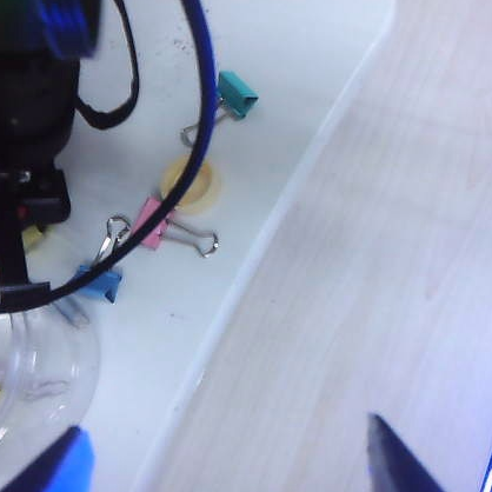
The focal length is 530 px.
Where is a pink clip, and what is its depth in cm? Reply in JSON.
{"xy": [152, 243], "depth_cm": 30.4}
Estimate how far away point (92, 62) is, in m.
0.360
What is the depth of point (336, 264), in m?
0.342
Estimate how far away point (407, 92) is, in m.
0.372
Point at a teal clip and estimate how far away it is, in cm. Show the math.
Location: (235, 93)
Edges: (218, 78), (250, 110)
Apparent size = √((250 − 218)² + (110 − 78)²) = 45 px
Actual size ≈ 2.8 cm
Distance = focal length × actual size / apparent size = 530 × 2.8 / 45 = 33.0 cm
